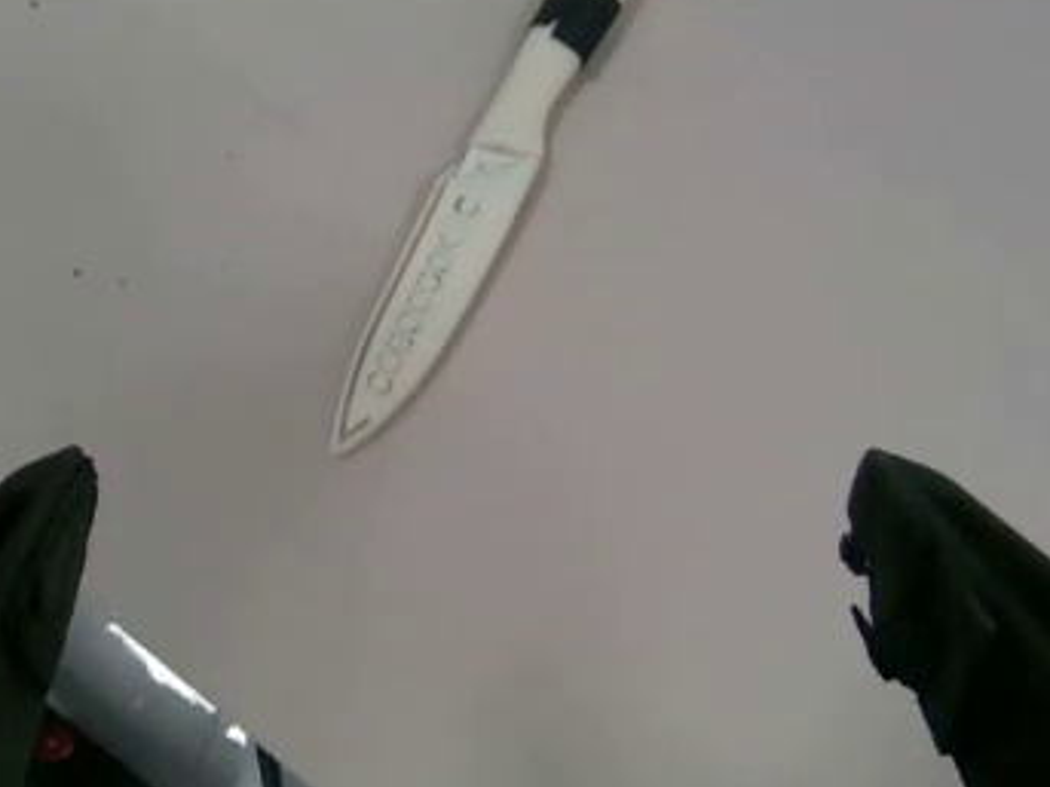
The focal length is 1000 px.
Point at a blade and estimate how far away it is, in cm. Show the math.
Pixel: (482, 188)
Opposite edges: (351, 449), (500, 151)
Apparent size = √((500 - 351)² + (449 - 151)²) = 333 px
Physical size ≈ 10.4 cm
Depth = focal length · physical size / apparent size = 1000 · 10.4 / 333 = 31.2 cm
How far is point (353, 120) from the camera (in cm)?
32.3
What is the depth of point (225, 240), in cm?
31.7
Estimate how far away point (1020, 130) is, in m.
0.316
